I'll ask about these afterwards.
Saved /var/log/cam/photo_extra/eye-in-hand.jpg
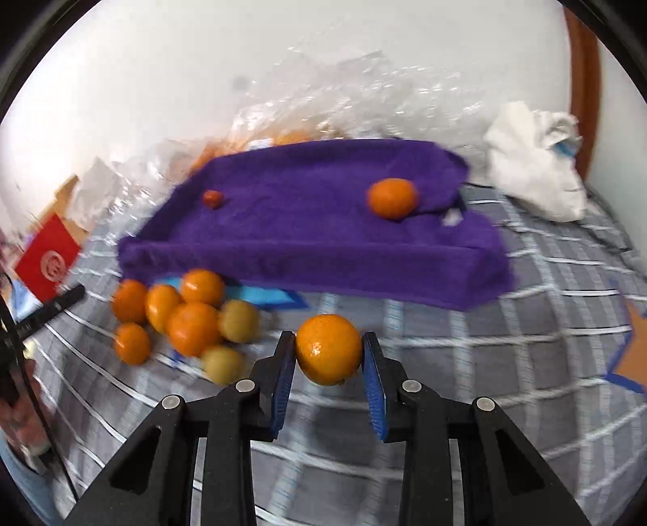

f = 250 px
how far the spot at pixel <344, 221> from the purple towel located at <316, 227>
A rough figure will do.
The real-world distance between the spot at pixel <344, 221> and the purple towel located at <316, 227> is approximately 25 millimeters.
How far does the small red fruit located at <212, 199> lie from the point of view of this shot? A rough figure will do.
Measured from the camera, the small red fruit located at <212, 199> is 262 millimeters away.
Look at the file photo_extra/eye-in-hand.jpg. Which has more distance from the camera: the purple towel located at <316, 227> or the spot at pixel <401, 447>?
In terms of distance to the camera, between the spot at pixel <401, 447> and the purple towel located at <316, 227> the larger belongs to the purple towel located at <316, 227>.
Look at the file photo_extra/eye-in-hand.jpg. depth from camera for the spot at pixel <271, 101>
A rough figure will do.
The estimated depth of the spot at pixel <271, 101> from the camera is 348 millimeters.
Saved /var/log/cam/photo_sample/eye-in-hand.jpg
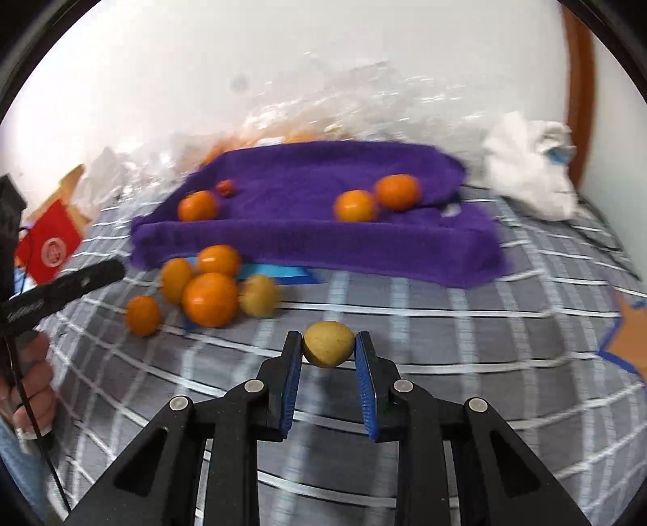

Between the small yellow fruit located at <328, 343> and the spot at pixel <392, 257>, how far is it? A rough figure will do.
The spot at pixel <392, 257> and the small yellow fruit located at <328, 343> sit about 88 millimeters from each other.
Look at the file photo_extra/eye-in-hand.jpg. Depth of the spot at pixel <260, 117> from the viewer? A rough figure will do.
The spot at pixel <260, 117> is at a depth of 360 millimeters.
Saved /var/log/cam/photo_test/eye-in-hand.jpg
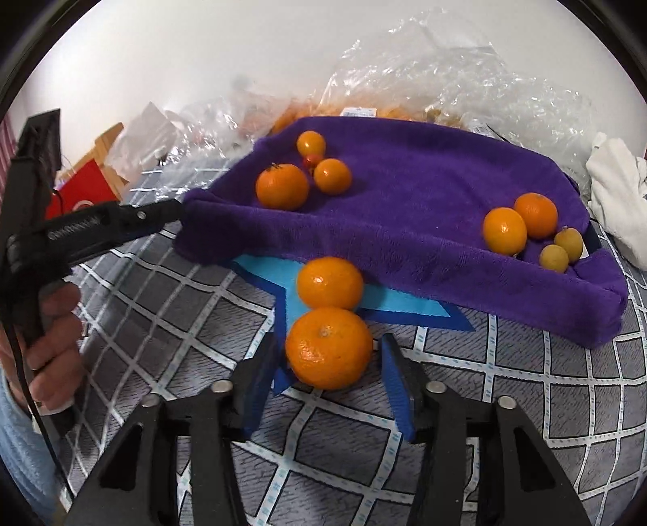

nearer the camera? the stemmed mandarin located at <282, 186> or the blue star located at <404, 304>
Of the stemmed mandarin located at <282, 186> and the blue star located at <404, 304>, the lower depth value goes to the blue star.
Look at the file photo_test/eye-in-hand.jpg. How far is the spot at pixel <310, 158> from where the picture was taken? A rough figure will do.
The camera is separated from the spot at pixel <310, 158> by 218 millimeters.
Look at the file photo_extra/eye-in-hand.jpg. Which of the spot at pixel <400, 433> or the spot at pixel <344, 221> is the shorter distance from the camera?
Depth-wise, of the spot at pixel <400, 433> and the spot at pixel <344, 221>, the nearer is the spot at pixel <400, 433>.
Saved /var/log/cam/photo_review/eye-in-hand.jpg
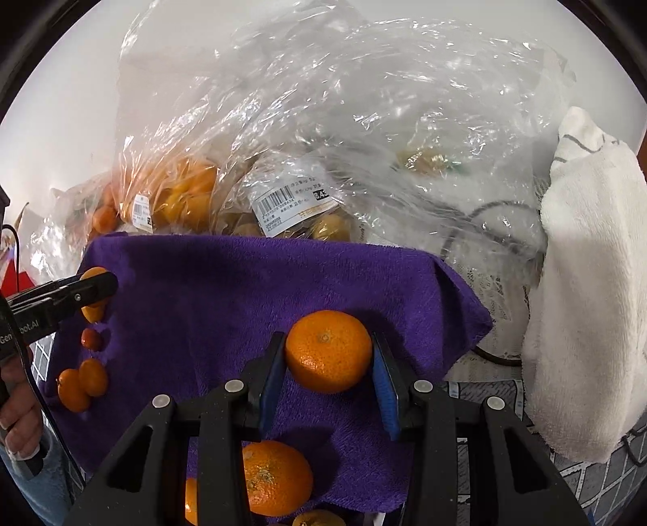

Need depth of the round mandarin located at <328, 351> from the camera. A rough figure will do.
The estimated depth of the round mandarin located at <328, 351> from the camera is 98 millimeters.
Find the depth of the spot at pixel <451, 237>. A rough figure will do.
The photo places the spot at pixel <451, 237> at a depth of 153 millimeters.
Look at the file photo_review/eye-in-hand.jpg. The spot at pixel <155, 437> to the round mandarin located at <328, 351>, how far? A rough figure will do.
Measured in 3D, the distance from the spot at pixel <155, 437> to the round mandarin located at <328, 351> is 72 millimeters.
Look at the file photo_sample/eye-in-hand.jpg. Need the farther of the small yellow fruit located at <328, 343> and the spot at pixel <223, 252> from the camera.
Of the two, the small yellow fruit located at <328, 343> and the spot at pixel <223, 252>, the farther is the spot at pixel <223, 252>.
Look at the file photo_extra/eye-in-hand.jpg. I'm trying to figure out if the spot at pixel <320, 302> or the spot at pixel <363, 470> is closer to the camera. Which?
Of the spot at pixel <320, 302> and the spot at pixel <363, 470>, the lower depth value goes to the spot at pixel <363, 470>.
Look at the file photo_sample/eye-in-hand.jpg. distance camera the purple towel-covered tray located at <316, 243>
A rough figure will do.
The distance between the lens and the purple towel-covered tray located at <316, 243> is 177 millimeters.
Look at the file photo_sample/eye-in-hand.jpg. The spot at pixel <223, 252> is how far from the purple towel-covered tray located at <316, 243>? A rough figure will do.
As the crow flies, the purple towel-covered tray located at <316, 243> to the spot at pixel <223, 252> is 71 millimeters.
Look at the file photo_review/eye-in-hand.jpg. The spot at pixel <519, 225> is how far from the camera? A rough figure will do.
The photo places the spot at pixel <519, 225> at a depth of 143 millimeters.
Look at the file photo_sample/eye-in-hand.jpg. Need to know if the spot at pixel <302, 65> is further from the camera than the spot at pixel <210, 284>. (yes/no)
Yes
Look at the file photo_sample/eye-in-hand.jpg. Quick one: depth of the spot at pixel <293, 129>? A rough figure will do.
From the look of it, the spot at pixel <293, 129> is 387 millimeters from the camera.
